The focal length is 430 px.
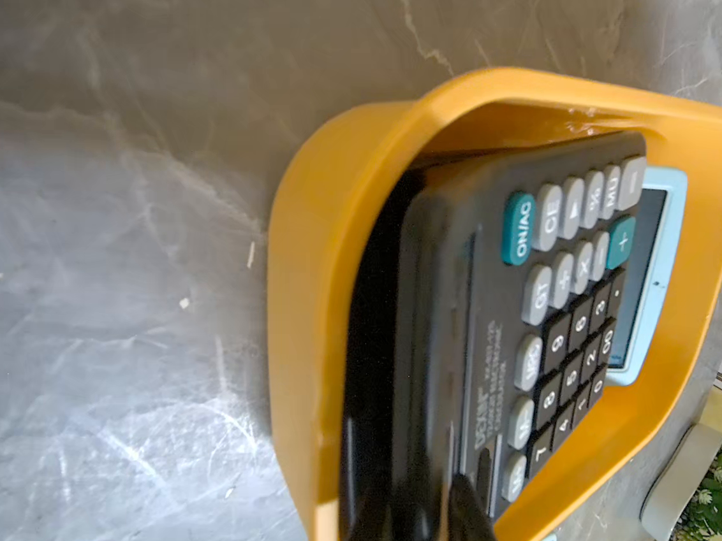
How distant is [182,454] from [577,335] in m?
0.14

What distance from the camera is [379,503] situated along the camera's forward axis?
8.5cm

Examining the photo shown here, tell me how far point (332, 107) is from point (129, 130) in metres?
0.06

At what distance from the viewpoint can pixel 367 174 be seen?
7.8 centimetres

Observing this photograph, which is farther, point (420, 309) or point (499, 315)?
point (499, 315)

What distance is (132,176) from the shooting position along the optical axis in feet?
0.39

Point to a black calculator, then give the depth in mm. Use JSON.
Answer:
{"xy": [560, 297], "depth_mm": 125}

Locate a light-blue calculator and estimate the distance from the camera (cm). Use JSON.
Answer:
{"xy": [654, 284], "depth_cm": 21.1}

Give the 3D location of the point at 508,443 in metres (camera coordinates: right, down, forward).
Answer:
(0.046, 0.050, 0.130)

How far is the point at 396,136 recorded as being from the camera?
0.257 feet

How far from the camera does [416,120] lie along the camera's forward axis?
79 millimetres

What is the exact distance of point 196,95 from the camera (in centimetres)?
12.0

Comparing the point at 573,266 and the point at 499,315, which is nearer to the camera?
the point at 499,315

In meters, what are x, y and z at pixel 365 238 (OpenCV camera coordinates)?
(0.001, -0.006, 0.081)

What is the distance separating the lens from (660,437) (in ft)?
1.55

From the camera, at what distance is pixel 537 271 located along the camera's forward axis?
0.11 meters

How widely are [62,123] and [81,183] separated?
1.3 centimetres

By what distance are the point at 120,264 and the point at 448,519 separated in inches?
4.00

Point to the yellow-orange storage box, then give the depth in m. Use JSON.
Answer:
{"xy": [330, 284], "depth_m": 0.081}
